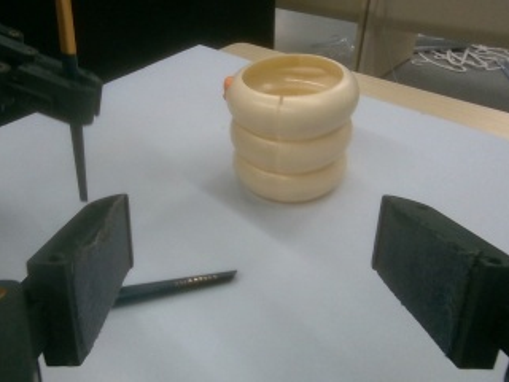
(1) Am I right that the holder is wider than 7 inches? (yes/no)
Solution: no
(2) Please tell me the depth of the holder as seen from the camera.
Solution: 9.6 inches
